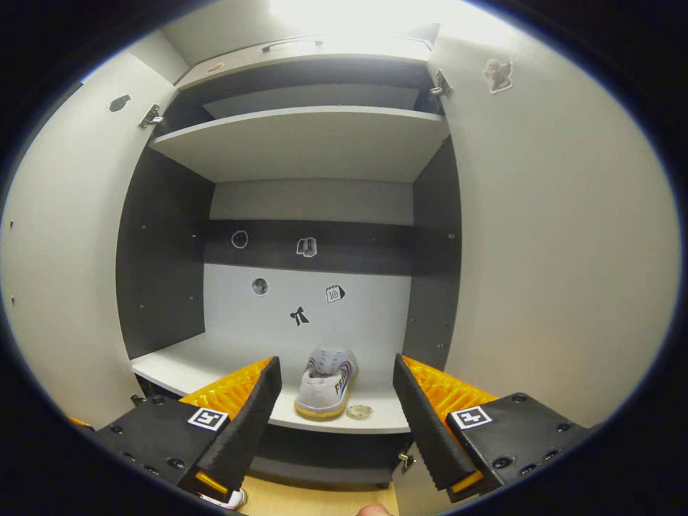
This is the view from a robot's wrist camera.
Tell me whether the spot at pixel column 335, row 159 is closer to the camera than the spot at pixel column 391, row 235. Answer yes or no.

Yes

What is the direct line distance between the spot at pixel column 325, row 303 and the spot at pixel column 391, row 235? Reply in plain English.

Approximately 21 centimeters.

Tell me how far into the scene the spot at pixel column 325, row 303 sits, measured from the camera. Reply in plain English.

I'd estimate 47 centimeters.

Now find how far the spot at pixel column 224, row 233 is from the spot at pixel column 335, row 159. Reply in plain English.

roughly 31 centimeters

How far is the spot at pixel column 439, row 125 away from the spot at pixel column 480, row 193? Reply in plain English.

15 centimeters or so.

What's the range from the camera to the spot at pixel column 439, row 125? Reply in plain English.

24 centimeters from the camera.

